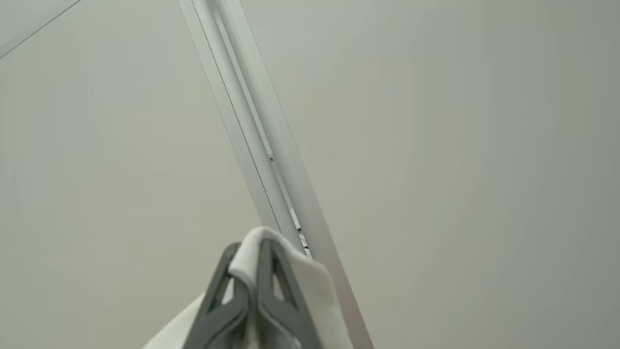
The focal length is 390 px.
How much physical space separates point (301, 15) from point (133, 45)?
7.81 inches

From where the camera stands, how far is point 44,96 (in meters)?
0.44

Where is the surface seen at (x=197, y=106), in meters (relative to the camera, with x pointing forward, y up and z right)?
(0.440, 0.080, -0.131)

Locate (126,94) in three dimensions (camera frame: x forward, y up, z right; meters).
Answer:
(0.433, 0.096, -0.217)

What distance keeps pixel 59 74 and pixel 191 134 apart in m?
0.19

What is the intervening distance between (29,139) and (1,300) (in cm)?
23.1

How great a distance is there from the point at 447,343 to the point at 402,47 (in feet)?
0.99

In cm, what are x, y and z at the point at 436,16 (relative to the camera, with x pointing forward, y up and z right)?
(43.1, 16.6, 13.0)

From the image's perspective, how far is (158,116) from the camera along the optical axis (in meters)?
0.43

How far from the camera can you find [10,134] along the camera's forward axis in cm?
45.0

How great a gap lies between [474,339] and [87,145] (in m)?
0.47

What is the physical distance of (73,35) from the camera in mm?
436

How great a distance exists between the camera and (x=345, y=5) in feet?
1.44

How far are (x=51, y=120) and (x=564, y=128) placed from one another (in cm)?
56.0

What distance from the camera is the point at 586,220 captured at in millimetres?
369

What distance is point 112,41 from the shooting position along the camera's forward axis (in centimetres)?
43.1

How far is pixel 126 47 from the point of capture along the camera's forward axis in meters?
0.43

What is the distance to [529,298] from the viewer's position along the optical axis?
1.225 ft
